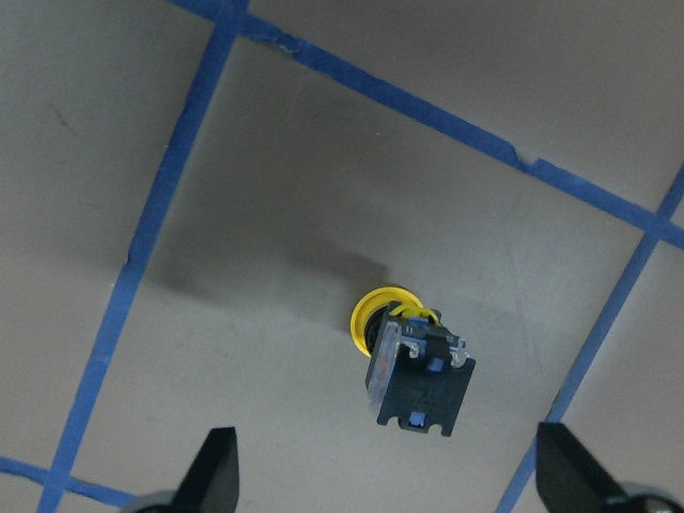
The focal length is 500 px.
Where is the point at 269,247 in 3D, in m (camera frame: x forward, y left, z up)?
(0.241, 0.037, 0.005)

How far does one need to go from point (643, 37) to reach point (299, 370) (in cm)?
23.6

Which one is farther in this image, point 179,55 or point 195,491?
point 179,55

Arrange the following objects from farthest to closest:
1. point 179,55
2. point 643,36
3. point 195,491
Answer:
point 643,36 > point 179,55 > point 195,491

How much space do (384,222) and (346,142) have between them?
4.3 cm

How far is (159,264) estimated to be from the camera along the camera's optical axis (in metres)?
0.236

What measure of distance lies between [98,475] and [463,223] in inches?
8.95

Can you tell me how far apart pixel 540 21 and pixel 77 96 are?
0.701ft

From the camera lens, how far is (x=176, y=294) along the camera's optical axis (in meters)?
0.241

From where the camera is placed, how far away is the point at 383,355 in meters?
0.197

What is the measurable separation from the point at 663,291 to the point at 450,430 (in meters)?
0.165

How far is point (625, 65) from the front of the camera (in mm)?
241

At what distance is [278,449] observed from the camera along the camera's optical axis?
0.264m

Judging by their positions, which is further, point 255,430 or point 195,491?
point 255,430

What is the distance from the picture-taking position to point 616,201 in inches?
10.07

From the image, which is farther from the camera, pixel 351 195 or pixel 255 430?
pixel 255 430

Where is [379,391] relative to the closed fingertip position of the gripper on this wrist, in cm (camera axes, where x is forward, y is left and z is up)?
(2.9, -0.1, 0.7)

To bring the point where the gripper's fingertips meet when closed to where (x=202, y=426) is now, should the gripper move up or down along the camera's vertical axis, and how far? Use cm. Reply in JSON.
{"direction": "down", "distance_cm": 3.0}

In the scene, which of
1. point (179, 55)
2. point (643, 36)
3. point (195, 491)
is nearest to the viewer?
point (195, 491)

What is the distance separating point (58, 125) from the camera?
0.219 meters

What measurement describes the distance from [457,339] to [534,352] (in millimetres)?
96

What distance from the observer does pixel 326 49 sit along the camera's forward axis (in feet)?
0.736

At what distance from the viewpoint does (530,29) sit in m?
0.233

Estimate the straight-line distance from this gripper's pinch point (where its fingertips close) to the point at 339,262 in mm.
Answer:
104

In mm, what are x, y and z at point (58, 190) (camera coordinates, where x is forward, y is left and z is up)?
(224, 130, 31)

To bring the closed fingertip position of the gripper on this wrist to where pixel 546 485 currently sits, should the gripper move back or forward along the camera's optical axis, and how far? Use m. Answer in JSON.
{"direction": "back", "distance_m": 0.022}

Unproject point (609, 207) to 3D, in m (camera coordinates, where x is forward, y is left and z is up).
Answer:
(0.256, -0.137, 0.026)
